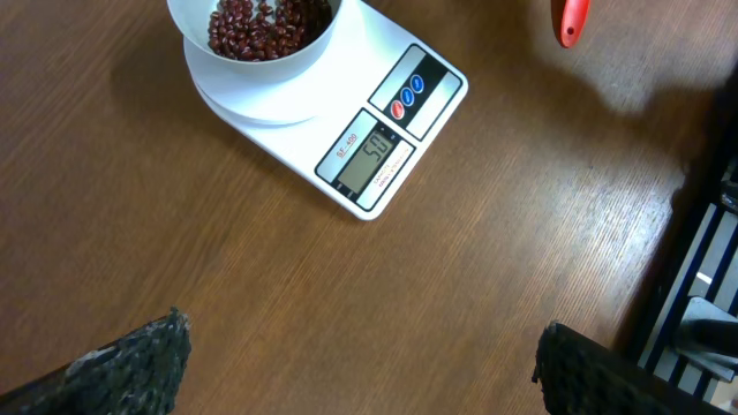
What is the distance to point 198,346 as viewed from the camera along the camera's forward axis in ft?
0.948

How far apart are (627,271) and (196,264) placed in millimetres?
358

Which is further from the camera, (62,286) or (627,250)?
(627,250)

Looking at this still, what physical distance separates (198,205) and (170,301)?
0.259 ft

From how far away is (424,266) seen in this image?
0.306 meters

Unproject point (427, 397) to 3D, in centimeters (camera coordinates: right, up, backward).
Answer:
(4.5, -14.6, -28.9)

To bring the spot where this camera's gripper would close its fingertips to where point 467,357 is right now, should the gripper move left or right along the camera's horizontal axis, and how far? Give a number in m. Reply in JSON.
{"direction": "right", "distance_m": 0.078}

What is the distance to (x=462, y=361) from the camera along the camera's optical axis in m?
0.295

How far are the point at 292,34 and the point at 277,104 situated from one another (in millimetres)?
55

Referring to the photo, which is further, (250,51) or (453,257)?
(453,257)

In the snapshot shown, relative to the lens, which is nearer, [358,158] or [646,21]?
[358,158]

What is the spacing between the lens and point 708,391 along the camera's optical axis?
0.932ft

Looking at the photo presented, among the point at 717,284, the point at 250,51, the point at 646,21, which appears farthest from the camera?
the point at 646,21

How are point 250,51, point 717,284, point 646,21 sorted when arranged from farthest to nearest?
point 646,21
point 717,284
point 250,51

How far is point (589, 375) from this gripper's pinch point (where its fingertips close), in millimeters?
50

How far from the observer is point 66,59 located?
0.327 metres

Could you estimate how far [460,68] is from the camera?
0.339 meters

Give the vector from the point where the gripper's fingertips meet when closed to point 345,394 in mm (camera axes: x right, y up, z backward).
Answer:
(-18, -110, -192)

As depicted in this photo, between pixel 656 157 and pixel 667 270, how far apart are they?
0.333 feet

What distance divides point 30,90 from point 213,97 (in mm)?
179

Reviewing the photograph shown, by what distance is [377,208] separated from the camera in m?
0.297

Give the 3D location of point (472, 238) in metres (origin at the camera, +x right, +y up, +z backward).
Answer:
(0.085, -0.025, -0.312)

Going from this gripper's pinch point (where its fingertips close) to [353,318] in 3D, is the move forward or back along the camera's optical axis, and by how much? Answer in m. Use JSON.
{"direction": "forward", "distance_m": 0.202}

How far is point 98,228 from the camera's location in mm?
302

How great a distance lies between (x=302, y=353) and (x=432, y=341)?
103 mm

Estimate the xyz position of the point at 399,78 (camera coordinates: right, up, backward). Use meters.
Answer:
(0.025, 0.108, -0.312)

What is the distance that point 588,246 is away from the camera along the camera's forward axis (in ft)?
1.035
